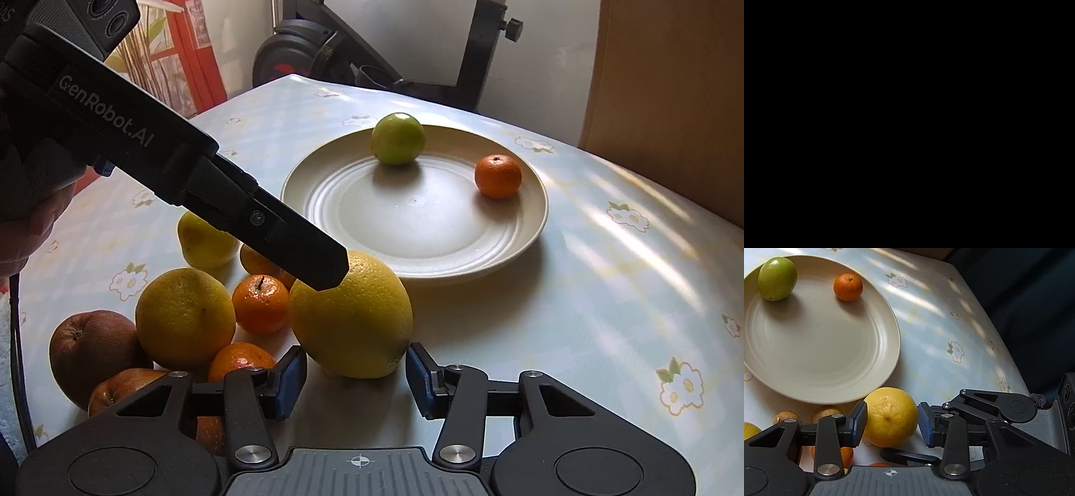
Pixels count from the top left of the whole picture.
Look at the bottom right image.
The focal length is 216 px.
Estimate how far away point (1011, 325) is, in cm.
54.0
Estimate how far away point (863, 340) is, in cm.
26.0
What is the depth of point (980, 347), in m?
0.42
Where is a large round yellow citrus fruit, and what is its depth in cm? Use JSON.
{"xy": [890, 417], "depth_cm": 15.5}
